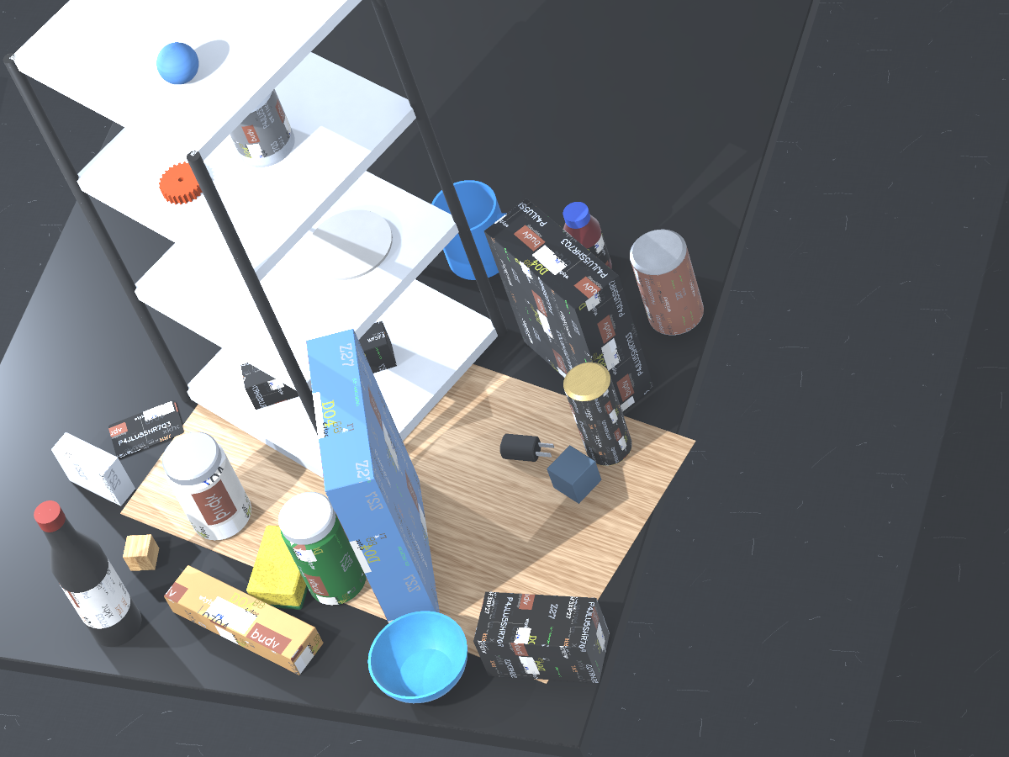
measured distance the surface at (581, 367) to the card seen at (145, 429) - 58 cm
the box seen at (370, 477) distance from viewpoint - 305 cm
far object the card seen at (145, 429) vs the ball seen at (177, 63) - the card
